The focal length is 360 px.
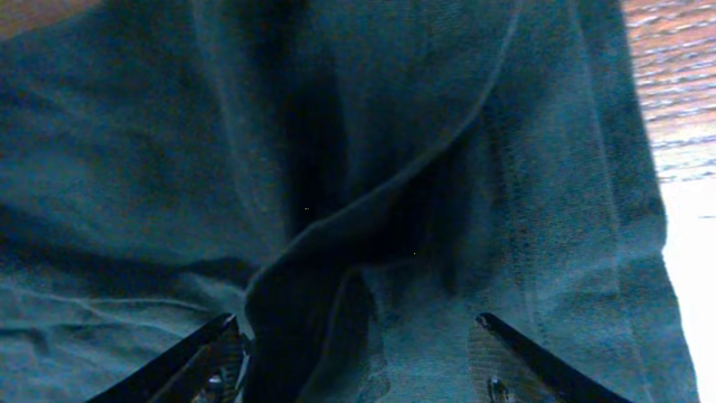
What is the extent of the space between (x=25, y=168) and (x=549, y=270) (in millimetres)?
206

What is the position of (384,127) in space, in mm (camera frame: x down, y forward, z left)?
(-21, 104, -8)

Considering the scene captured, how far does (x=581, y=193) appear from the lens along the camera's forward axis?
0.093 m

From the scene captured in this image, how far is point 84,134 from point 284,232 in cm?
9.3

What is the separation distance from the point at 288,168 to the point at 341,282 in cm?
4.1

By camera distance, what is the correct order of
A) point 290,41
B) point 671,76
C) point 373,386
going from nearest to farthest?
1. point 671,76
2. point 290,41
3. point 373,386

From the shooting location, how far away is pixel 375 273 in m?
0.118

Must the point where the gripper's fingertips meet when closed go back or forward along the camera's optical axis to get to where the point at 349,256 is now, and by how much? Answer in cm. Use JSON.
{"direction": "forward", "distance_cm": 2.3}

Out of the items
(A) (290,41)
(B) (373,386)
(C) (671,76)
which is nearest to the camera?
(C) (671,76)

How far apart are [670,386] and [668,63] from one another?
8.4cm

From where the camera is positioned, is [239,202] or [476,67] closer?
[476,67]

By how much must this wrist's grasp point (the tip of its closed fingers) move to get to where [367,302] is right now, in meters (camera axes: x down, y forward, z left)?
(-0.001, 0.026, -0.004)

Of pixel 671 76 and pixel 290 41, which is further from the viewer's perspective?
pixel 290 41

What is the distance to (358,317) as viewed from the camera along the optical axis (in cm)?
12.1

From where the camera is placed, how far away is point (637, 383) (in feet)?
0.324

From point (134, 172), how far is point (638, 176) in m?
0.163

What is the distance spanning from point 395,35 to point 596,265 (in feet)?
0.265

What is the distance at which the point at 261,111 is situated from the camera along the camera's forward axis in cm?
11.3

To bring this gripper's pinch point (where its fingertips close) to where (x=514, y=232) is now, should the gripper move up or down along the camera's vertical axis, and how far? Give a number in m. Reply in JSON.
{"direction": "up", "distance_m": 0.026}

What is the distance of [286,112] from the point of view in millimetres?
113

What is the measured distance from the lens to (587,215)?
0.093 meters

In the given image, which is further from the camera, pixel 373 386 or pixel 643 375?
pixel 373 386

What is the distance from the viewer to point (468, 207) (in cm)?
10.4

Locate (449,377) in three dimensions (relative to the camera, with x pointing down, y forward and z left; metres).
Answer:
(0.058, 0.118, -0.031)

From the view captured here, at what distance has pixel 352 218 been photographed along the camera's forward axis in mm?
113

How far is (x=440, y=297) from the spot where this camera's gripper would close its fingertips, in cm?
3.3

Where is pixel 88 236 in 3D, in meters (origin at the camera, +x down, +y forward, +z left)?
(0.016, 0.157, 0.116)
